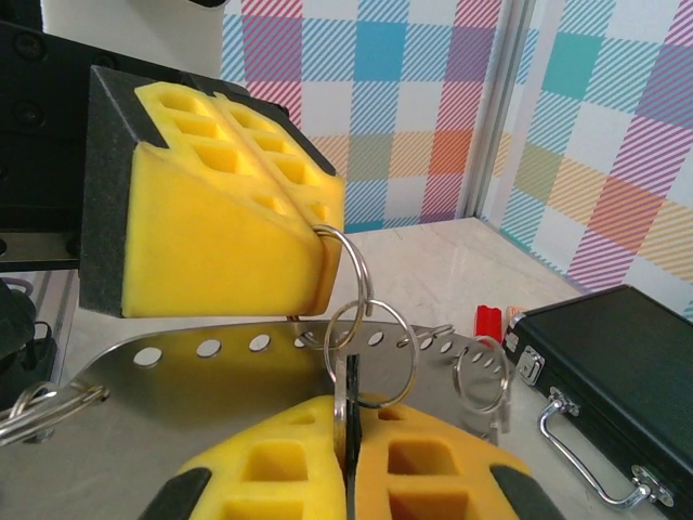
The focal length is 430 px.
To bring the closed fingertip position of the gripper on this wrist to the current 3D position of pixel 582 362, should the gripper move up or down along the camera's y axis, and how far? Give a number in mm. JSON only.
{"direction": "down", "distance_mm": 67}

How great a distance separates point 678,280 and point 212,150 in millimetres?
667

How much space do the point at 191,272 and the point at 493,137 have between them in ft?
2.765

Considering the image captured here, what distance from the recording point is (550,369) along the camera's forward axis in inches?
17.49

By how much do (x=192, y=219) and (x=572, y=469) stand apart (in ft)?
1.487

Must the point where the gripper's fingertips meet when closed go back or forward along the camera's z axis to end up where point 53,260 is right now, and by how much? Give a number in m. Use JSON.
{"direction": "forward", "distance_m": 0.032}

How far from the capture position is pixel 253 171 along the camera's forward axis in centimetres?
8.8

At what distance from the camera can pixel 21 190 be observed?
108 mm

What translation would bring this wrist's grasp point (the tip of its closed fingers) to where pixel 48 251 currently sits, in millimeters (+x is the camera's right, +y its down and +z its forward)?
(-87, -38, 30)

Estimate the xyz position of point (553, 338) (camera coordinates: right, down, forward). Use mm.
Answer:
(229, 83, 456)

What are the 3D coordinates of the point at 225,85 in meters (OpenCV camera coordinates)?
(-0.034, -0.052, 0.126)

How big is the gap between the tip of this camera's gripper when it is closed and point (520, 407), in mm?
428

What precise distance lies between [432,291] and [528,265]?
200 millimetres

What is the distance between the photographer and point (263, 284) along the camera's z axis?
0.078 metres

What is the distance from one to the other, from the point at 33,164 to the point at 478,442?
121 mm

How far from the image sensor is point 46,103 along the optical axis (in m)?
0.103

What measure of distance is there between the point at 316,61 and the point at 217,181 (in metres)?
0.644

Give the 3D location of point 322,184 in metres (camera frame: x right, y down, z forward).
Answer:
(-0.005, -0.018, 0.100)

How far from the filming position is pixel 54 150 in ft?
0.358

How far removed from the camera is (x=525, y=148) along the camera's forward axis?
2.512ft

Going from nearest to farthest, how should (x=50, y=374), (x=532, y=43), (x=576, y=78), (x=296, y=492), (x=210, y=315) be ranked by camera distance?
(x=296, y=492)
(x=210, y=315)
(x=50, y=374)
(x=576, y=78)
(x=532, y=43)

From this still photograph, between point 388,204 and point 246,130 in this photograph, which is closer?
point 246,130

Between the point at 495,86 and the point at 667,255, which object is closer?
the point at 667,255

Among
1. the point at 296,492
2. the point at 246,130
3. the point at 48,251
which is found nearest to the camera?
the point at 296,492

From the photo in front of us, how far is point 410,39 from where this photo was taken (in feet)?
2.255

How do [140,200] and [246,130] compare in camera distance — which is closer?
[140,200]

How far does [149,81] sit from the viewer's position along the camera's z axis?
0.100 m
